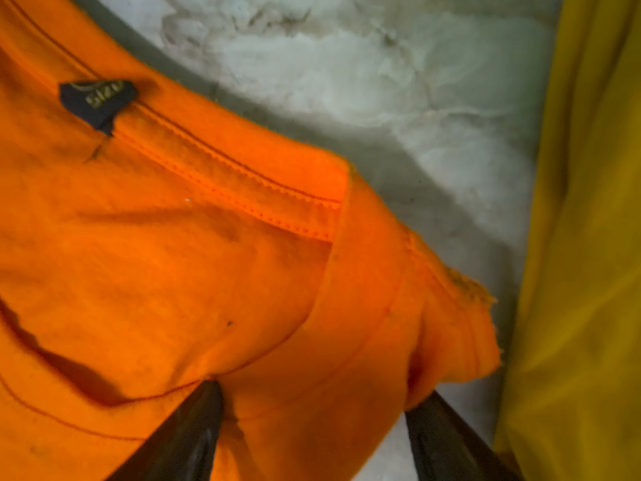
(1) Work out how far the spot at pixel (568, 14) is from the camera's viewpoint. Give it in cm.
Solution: Estimated at 7.6 centimetres.
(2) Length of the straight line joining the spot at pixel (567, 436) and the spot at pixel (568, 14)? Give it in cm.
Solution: That's roughly 11.8 centimetres.
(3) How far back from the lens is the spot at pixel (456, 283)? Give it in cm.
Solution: The camera is 7.8 centimetres from the spot at pixel (456, 283).
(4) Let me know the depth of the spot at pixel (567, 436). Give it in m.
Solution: The camera is 0.087 metres from the spot at pixel (567, 436).
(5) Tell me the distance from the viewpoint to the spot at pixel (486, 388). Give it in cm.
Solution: That's 10.2 centimetres.
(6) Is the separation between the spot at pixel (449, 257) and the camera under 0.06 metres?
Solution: no
